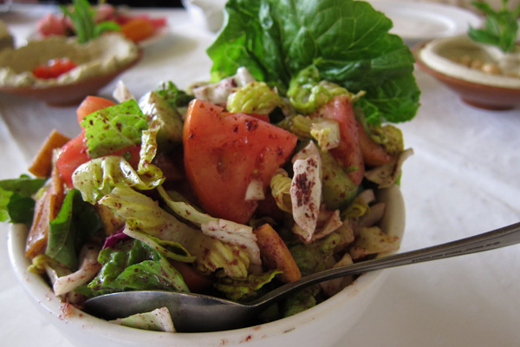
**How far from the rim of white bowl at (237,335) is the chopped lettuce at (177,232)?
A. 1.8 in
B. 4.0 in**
A. 1.8 in

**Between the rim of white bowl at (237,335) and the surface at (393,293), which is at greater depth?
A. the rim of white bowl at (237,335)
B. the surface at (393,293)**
B. the surface at (393,293)

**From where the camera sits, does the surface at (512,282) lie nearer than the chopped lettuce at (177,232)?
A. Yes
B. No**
B. No

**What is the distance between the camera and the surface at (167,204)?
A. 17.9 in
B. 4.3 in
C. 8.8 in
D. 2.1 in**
C. 8.8 in

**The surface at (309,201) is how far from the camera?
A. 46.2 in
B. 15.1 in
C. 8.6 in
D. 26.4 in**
C. 8.6 in

